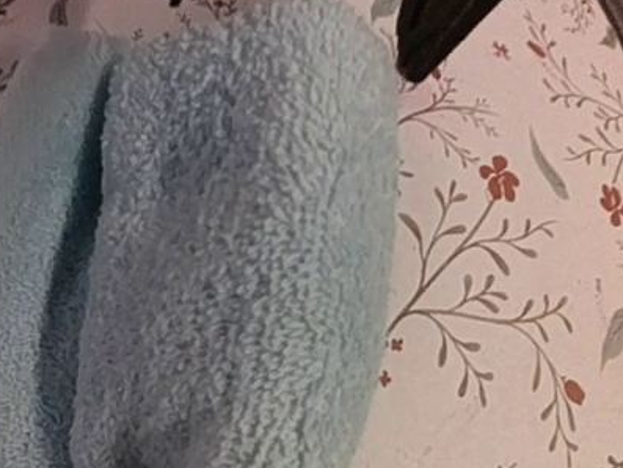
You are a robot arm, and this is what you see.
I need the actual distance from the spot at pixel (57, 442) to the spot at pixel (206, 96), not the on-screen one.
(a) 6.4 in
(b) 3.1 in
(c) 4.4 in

b

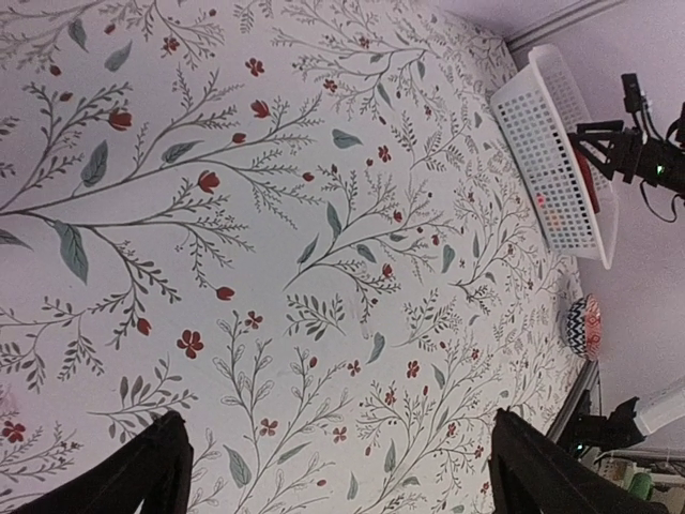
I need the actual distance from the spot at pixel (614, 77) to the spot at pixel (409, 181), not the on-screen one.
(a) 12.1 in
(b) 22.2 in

b

